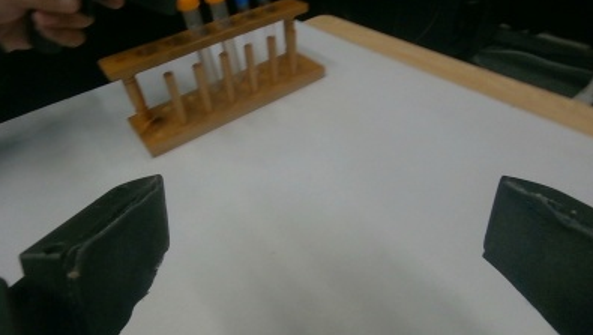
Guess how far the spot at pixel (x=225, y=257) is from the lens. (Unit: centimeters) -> Depth: 24.9cm.
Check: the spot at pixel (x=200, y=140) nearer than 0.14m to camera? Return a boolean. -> false
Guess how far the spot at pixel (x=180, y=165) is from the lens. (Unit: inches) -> It's roughly 12.7in from the lens.
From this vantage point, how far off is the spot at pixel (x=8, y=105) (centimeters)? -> That's 41.8cm.
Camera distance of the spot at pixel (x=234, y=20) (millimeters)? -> Approximately 355mm.
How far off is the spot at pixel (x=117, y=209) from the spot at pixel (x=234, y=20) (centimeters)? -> Estimated: 33.5cm.
